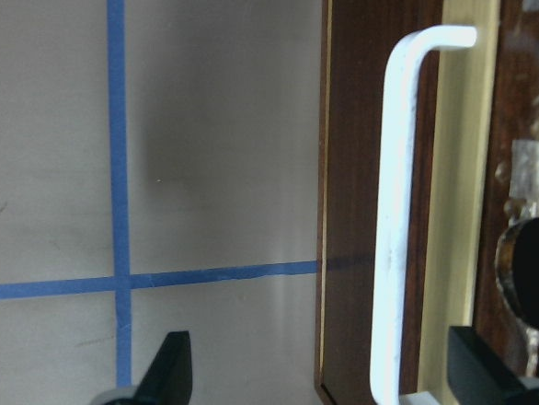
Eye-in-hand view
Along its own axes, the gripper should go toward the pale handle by 3.1 cm right and 9.2 cm up.
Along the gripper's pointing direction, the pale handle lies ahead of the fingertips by 0.9 cm.
